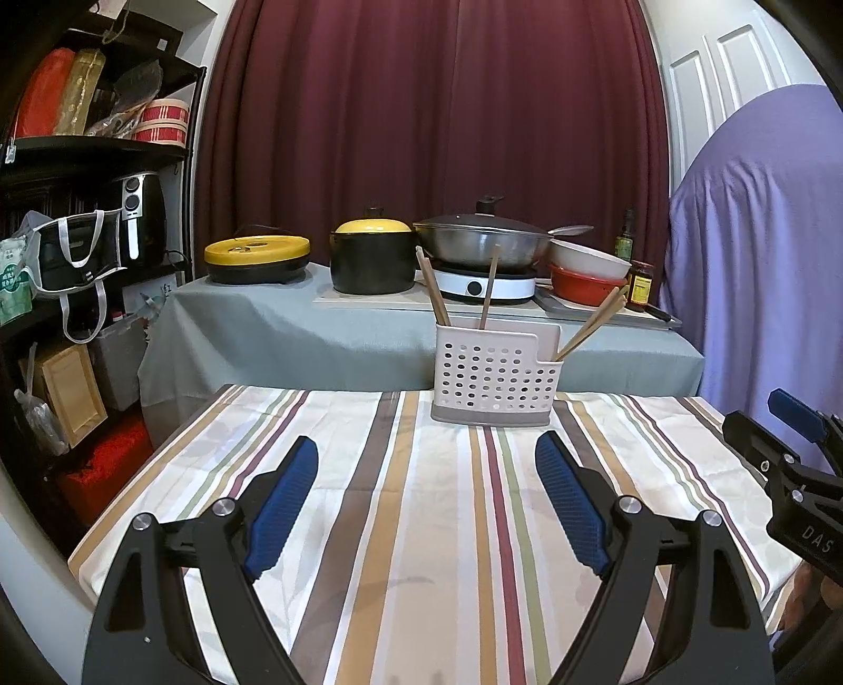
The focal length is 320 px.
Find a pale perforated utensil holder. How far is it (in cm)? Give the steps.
Position in the image: (496, 377)
Endpoints: (435, 368), (558, 377)
Apparent size = sqrt((558 - 435)**2 + (377 - 368)**2) = 123 px
Real size ~ 17.8 cm
Depth = focal length * real size / apparent size = 320 * 17.8 / 123 = 46.3 cm
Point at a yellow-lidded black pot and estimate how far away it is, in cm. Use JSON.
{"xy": [247, 260], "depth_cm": 63.2}
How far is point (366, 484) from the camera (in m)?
0.339
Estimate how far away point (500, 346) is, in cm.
41.8
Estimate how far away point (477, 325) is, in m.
0.471
